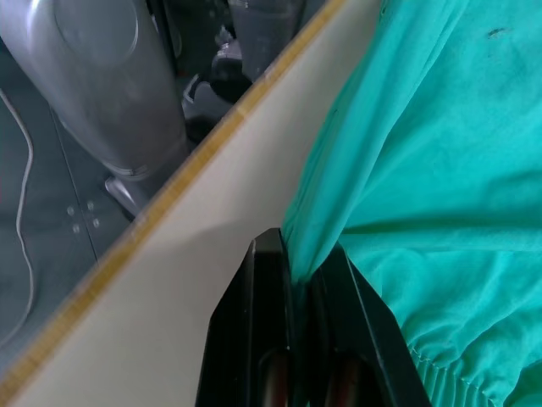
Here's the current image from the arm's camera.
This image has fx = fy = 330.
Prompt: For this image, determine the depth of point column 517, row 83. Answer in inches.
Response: 4.5

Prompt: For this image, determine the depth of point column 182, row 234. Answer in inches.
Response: 4.0

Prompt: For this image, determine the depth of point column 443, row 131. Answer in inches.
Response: 4.3

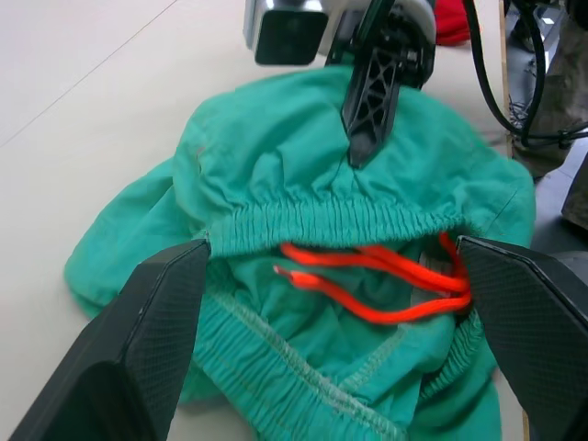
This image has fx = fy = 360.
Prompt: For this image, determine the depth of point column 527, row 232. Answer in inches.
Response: 6.5

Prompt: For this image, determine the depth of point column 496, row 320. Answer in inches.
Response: 3.3

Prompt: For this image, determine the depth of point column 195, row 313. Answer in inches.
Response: 3.5

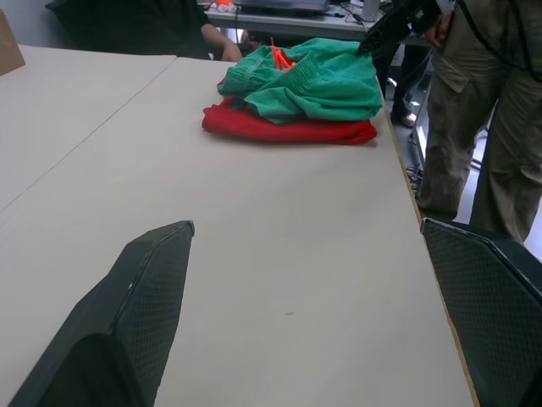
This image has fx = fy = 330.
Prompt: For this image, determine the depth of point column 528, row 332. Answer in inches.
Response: 2.4

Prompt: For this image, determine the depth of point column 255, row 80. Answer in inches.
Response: 17.7

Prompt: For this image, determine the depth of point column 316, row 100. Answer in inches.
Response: 16.9

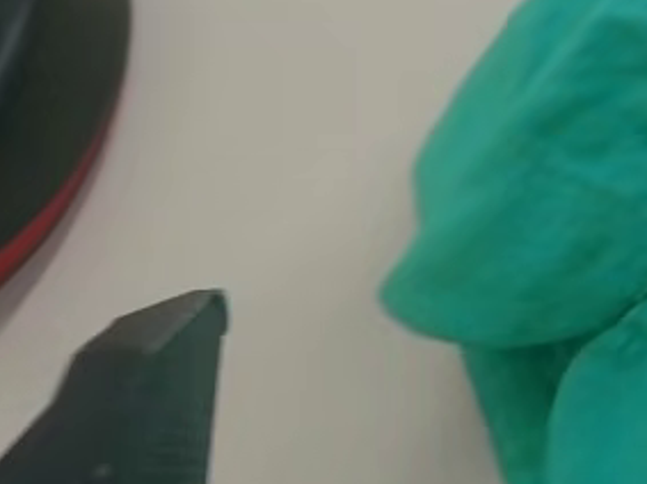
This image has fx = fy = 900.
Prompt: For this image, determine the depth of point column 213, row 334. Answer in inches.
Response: 3.9

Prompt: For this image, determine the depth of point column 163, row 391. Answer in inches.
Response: 3.1

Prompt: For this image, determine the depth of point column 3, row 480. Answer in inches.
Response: 2.6

